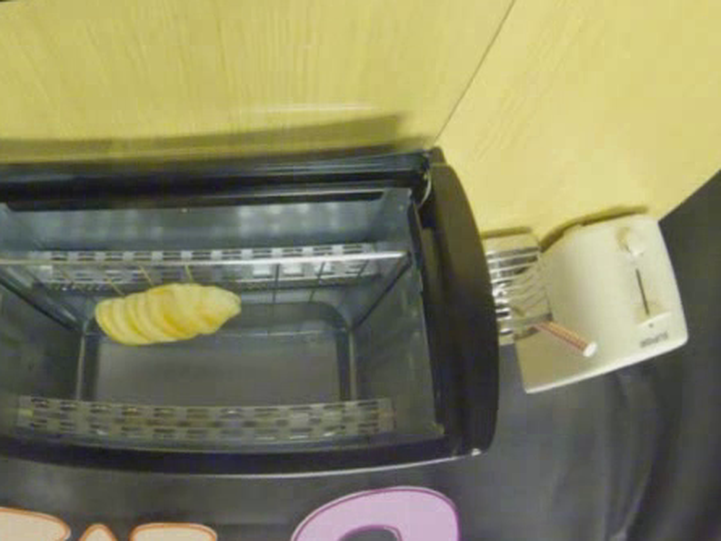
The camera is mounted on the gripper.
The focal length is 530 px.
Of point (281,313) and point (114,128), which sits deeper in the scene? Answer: point (281,313)
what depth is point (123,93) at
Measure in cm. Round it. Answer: roughly 22 centimetres
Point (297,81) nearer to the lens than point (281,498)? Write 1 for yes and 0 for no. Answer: 1
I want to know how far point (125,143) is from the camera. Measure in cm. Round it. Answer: roughly 26 centimetres
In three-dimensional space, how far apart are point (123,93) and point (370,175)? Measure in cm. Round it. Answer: roughly 14 centimetres
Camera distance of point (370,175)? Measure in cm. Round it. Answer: roughly 28 centimetres
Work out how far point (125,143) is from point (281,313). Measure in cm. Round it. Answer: roughly 23 centimetres
